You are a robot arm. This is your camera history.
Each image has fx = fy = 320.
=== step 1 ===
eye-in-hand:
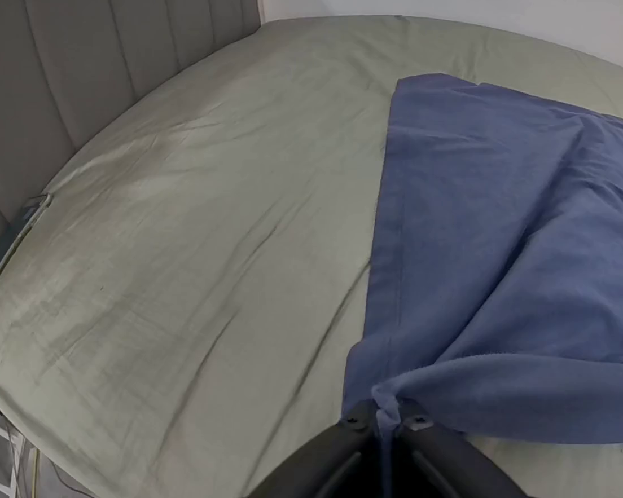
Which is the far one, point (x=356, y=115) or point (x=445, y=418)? point (x=356, y=115)
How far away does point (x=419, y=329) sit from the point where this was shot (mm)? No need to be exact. 153 millimetres
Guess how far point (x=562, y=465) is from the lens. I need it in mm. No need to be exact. 93 millimetres
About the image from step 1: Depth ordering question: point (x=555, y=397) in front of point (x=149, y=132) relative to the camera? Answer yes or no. yes
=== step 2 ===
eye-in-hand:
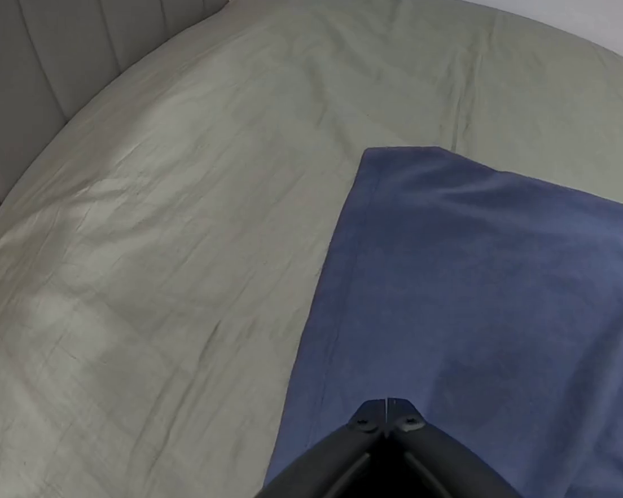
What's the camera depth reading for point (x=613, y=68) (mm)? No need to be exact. 422 millimetres
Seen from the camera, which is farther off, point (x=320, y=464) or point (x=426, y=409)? point (x=426, y=409)
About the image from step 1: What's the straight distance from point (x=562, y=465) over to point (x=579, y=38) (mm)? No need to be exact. 1230 millimetres
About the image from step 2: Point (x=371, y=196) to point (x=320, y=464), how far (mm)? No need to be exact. 183 millimetres
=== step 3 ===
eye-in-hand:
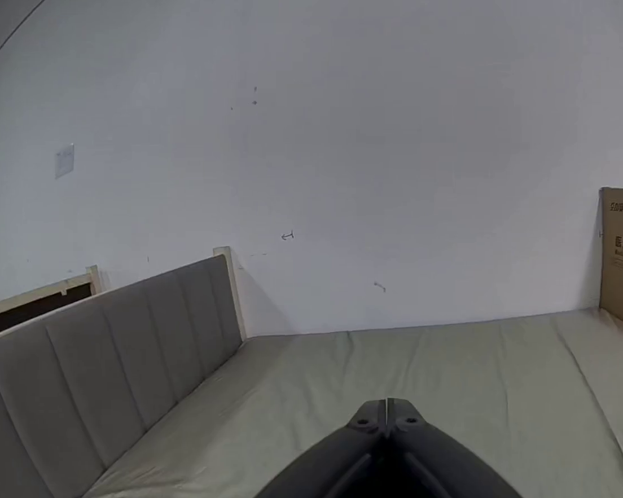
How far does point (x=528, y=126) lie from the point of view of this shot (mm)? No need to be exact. 944 millimetres
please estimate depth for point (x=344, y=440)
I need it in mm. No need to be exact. 81 millimetres
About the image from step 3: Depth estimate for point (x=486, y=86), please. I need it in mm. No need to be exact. 968 millimetres
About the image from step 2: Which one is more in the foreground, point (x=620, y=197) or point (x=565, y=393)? point (x=565, y=393)
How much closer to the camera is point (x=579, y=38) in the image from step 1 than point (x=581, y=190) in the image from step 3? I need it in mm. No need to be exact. 260 millimetres
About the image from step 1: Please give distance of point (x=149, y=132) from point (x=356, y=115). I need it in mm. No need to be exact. 274 millimetres
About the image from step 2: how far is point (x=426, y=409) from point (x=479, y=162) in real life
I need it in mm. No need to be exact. 203 millimetres
